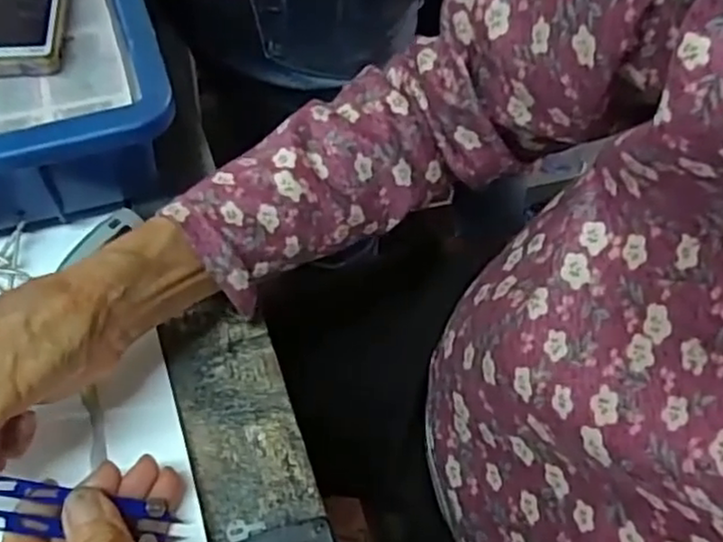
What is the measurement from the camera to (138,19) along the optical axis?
0.34 metres

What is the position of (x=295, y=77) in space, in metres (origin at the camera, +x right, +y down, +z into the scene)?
(-0.043, -0.119, 0.434)

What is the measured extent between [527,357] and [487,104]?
4.50 inches

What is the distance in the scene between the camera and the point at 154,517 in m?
0.27

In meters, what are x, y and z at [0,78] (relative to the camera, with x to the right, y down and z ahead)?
(-0.221, -0.116, 0.410)

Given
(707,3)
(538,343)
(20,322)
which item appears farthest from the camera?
(538,343)

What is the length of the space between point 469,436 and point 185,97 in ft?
0.81

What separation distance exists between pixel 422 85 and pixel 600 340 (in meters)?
0.14

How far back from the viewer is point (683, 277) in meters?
0.24

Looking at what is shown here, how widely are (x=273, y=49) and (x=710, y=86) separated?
10.70 inches

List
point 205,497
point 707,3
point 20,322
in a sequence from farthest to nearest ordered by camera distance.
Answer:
point 205,497, point 20,322, point 707,3

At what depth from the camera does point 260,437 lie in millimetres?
322

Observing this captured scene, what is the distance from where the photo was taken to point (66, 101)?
408 mm

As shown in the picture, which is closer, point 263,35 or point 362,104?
point 362,104

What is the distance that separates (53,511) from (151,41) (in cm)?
22.2

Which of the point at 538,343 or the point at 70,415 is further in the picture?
the point at 70,415

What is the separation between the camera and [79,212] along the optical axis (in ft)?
1.21

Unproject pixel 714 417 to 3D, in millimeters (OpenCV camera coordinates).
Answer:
(104, 45, 216)

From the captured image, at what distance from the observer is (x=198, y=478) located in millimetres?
307

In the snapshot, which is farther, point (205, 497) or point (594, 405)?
point (205, 497)

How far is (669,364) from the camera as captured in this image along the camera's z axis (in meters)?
0.24

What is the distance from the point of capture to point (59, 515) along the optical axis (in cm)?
25.9

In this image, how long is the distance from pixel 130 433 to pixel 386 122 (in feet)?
0.61
